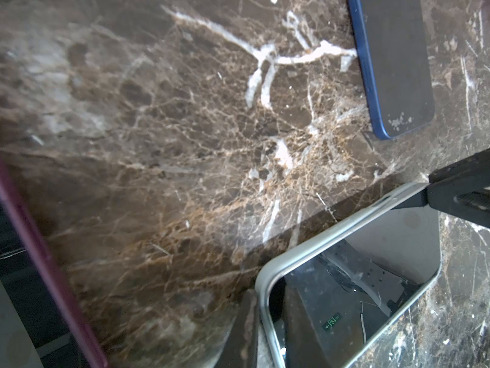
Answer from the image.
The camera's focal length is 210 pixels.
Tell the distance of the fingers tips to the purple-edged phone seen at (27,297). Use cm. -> approx. 8.1cm
